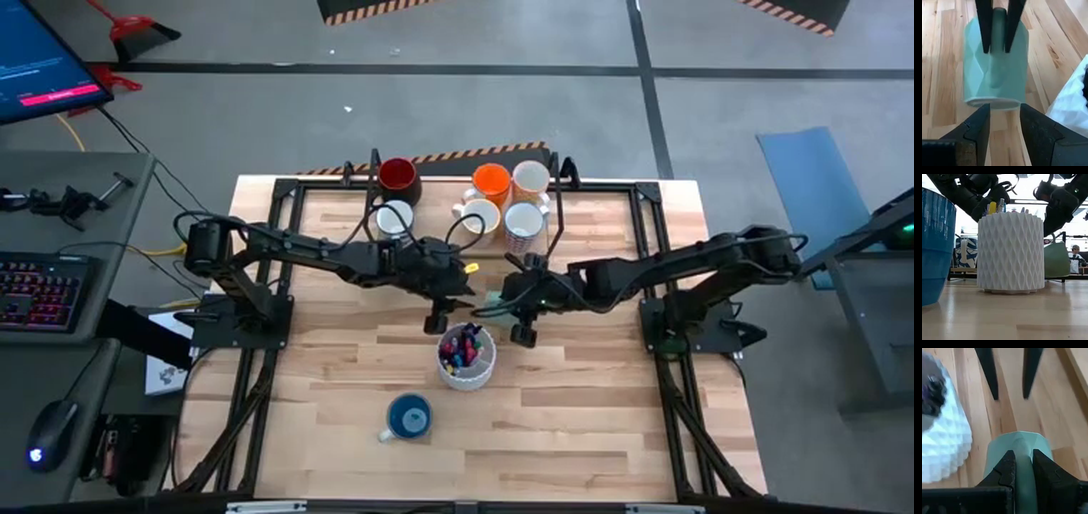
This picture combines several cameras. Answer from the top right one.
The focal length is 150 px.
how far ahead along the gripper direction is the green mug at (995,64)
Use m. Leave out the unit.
0.037

